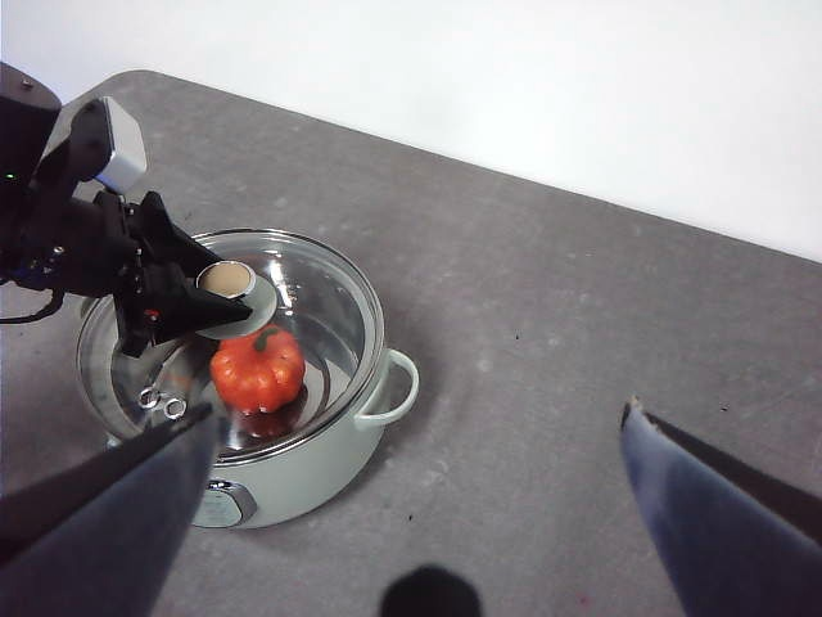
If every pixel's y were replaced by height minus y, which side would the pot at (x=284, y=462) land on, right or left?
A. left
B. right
A
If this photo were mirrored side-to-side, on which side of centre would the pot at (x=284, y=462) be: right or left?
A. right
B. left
A
